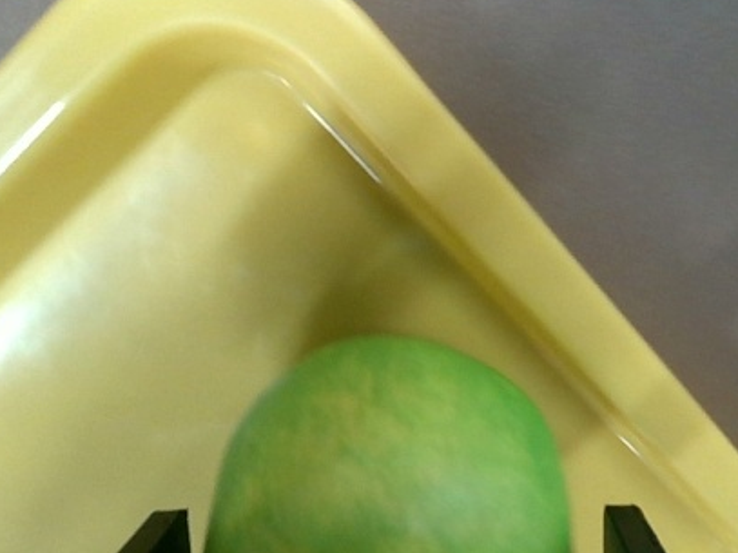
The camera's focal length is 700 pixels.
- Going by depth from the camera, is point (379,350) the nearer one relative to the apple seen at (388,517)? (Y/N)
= N
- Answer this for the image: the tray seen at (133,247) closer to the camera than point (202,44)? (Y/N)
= N
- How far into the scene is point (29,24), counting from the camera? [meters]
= 0.152
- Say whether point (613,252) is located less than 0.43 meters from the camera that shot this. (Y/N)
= Y
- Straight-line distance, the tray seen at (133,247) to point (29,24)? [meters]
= 0.051
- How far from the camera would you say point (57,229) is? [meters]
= 0.163
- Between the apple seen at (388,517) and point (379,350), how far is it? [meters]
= 0.036
